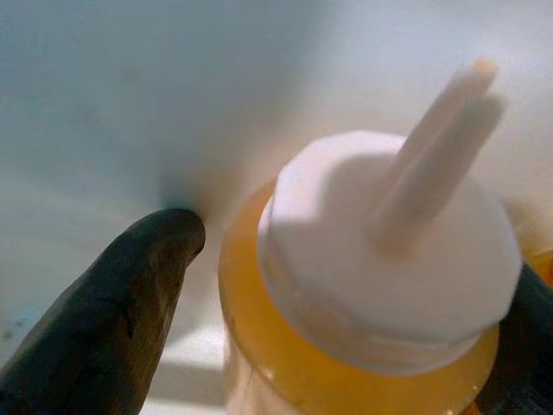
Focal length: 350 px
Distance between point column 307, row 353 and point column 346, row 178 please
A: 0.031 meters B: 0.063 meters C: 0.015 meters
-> A
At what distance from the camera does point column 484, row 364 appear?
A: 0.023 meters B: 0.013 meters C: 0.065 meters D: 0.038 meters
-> C
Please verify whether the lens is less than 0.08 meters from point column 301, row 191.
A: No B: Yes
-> B
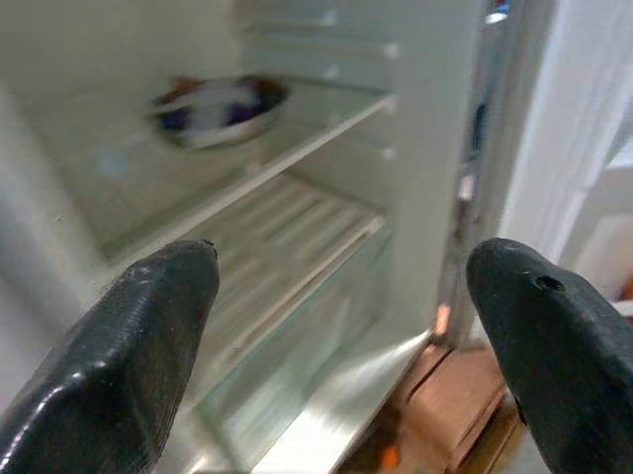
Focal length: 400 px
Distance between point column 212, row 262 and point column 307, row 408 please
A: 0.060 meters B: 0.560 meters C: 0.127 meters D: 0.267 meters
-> B
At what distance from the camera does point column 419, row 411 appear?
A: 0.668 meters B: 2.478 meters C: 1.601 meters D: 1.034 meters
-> A
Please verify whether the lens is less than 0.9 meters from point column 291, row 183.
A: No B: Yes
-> B
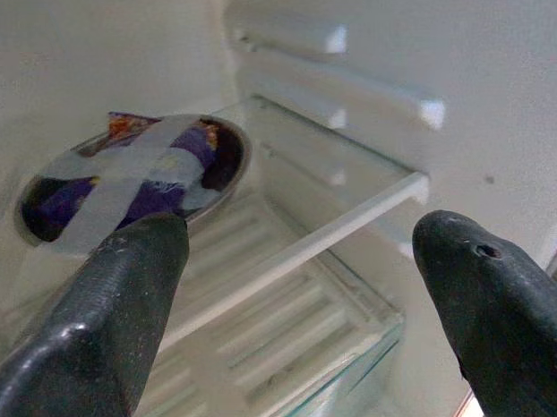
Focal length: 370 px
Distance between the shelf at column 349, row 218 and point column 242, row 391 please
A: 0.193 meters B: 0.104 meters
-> A
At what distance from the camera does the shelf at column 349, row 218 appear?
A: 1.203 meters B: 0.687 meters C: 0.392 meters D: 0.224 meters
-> D
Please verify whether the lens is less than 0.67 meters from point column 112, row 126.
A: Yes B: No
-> A
